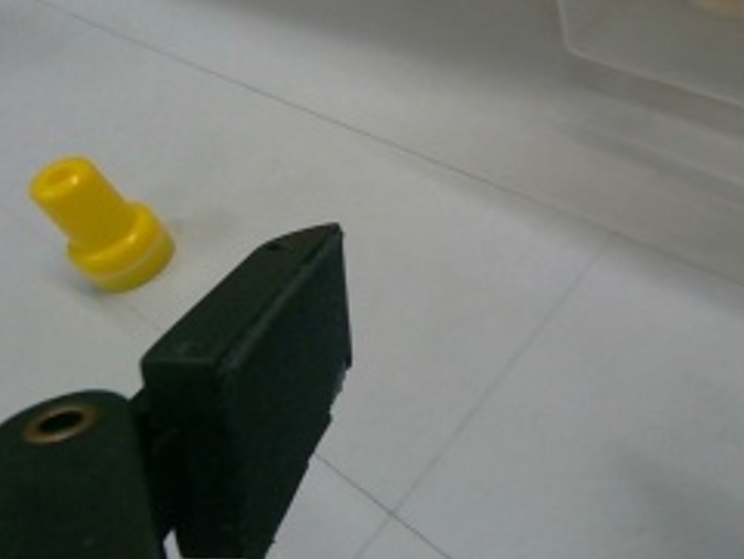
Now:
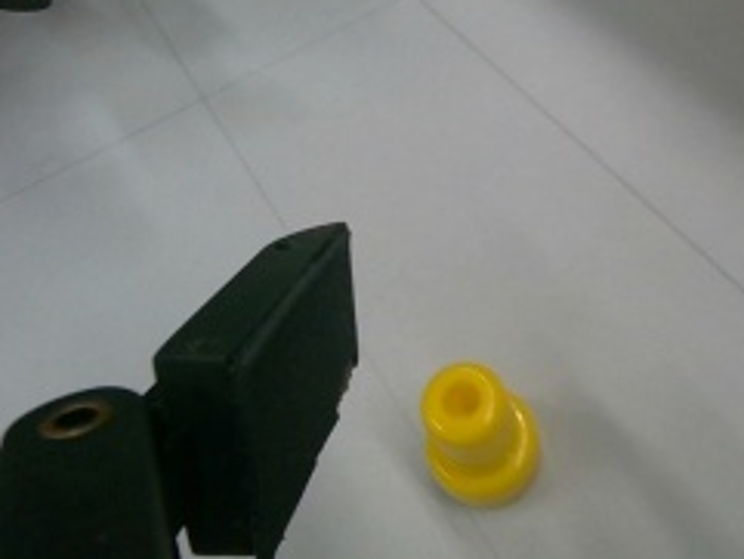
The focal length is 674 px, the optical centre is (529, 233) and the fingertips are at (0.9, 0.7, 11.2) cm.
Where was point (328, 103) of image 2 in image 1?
[19, 106]
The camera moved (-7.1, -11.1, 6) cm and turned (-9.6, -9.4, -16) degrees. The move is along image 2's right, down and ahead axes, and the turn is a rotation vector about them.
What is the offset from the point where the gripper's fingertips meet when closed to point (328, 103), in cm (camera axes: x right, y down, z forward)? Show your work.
Same point in image 1: (19, 106)
Lens distortion: small
Corrected for the turn = (19, 106) rotated by (9.6, 9.4, 16) degrees = (215, -114)
Parallax in y = -114 - 103 = -217 px
Pixels from centre = -114 - 233 = -347 px
Depth = (focal length * move down - pixels from centre * move ahead) / parallax = (674 * (-11.1) - (-347) * 6) / (-217) = (-7481.4 - (-2082)) / (-217) = -5399.4 / (-217) = 24.9 cm
Right of the camera = (x - centre x) * depth / focal length = (328 - 529) * 24.9 / 674 = -7.4 cm
Down from the camera = (y - centre y) * depth / focal length = (103 - 233) * 24.9 / 674 = -4.8 cm
Offset = (right, down, depth) - fingertips = (-7.4, -4.8, 24.9) - (0.9, 0.7, 11.2) = (-8.3, -5.5, 13.7) cm
Is that point where the fingertips would close? no
